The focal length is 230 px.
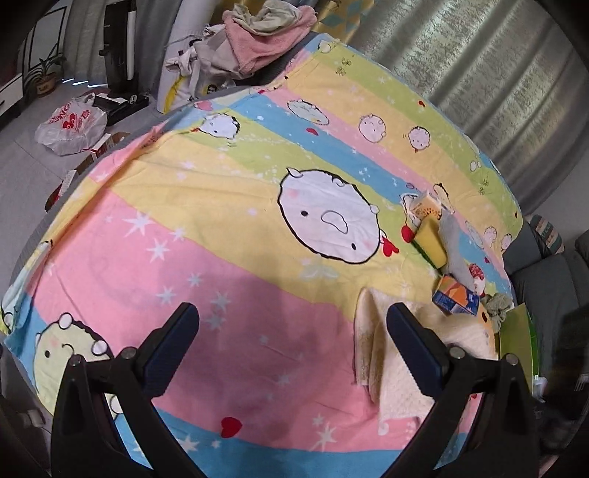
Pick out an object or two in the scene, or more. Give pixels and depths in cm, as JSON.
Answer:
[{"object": "cartoon-print sheet", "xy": [206, 205], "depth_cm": 19.2}]

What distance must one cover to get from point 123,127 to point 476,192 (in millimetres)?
1432

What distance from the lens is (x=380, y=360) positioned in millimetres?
165

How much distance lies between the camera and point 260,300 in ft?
0.55

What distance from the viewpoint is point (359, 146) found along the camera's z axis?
446 mm

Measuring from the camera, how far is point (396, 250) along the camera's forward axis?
286 mm

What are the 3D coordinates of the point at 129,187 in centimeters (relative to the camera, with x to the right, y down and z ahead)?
(-14.7, -4.7, 15.6)

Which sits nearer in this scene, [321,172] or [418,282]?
[418,282]

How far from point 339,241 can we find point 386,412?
183 millimetres

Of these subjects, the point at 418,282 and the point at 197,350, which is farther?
the point at 418,282

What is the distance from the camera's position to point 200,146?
23.0cm

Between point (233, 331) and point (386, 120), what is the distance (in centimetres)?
58.3

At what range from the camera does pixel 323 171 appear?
31.5cm

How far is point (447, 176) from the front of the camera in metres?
0.54

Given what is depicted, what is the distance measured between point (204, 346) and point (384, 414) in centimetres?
15.4

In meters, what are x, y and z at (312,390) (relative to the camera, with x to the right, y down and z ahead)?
(0.013, 0.110, 0.140)

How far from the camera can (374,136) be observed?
50.8cm
